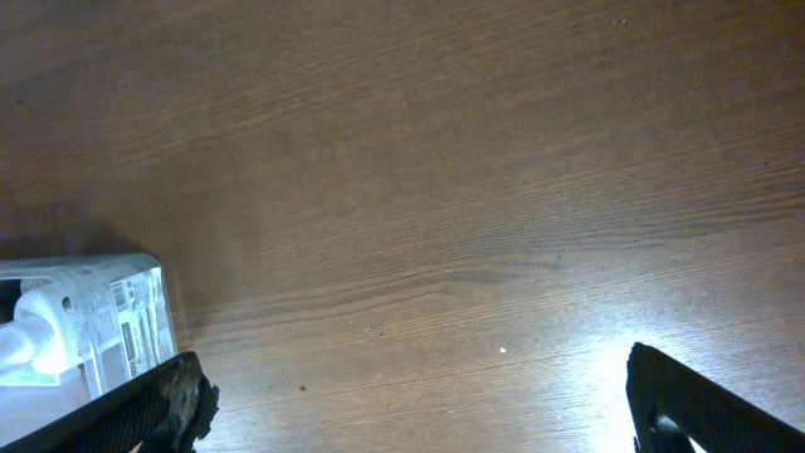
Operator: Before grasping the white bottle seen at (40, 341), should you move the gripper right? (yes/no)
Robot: no
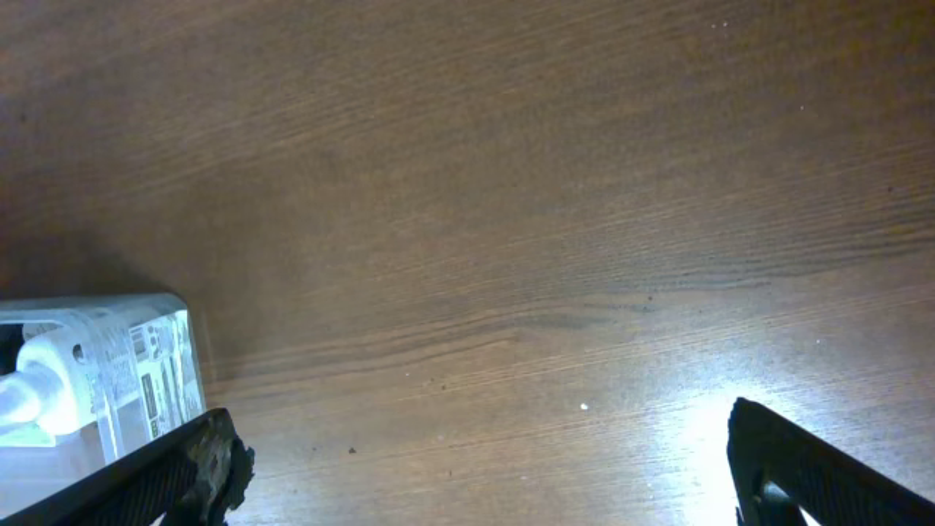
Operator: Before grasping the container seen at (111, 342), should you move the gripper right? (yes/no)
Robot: no
